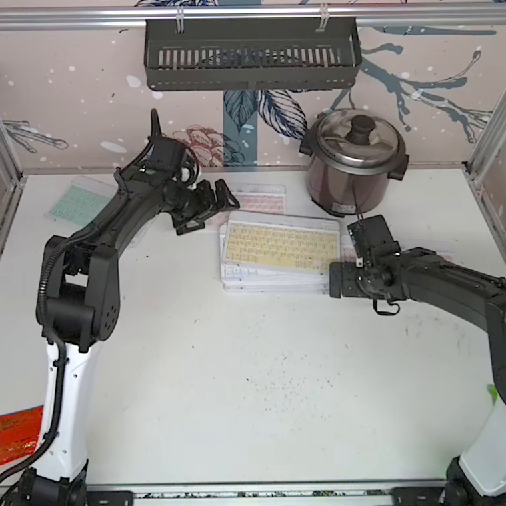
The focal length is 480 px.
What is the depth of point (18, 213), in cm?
116.0
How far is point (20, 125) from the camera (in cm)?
117.5
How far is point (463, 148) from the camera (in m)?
1.217
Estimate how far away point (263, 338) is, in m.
0.945
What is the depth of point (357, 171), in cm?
101.2
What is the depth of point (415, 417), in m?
0.841
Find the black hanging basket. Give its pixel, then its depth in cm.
(181, 53), 95.5 cm
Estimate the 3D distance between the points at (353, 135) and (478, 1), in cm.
34.4
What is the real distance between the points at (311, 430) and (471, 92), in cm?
81.1
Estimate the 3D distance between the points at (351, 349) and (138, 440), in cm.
42.5
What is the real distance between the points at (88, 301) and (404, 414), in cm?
60.2
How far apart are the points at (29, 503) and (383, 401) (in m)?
0.588
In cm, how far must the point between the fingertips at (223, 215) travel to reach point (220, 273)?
12.2
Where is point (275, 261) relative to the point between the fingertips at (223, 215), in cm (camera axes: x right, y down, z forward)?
10.7, 9.8, -0.5
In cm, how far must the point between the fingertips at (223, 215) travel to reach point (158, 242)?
18.3
